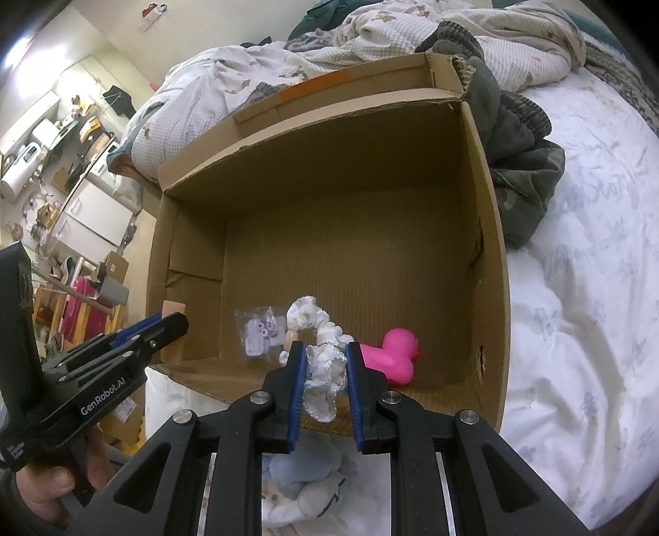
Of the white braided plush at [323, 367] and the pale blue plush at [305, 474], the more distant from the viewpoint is the pale blue plush.
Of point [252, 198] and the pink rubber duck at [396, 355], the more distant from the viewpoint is point [252, 198].
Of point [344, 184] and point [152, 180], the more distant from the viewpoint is point [152, 180].
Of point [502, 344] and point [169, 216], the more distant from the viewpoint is point [169, 216].
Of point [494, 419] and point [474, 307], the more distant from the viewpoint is point [474, 307].
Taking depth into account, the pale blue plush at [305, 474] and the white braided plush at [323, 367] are 0.101 meters apart.
